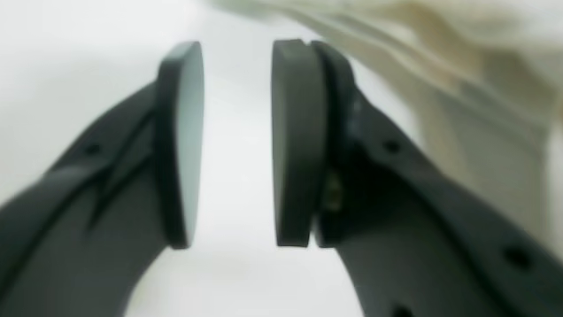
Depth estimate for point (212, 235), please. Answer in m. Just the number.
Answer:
0.180
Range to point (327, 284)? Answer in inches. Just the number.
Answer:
7.1
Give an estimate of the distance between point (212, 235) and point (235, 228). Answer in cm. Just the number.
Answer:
0.9
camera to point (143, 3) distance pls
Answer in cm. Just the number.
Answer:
17.3
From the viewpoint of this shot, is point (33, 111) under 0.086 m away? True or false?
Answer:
false
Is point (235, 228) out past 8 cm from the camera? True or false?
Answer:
true
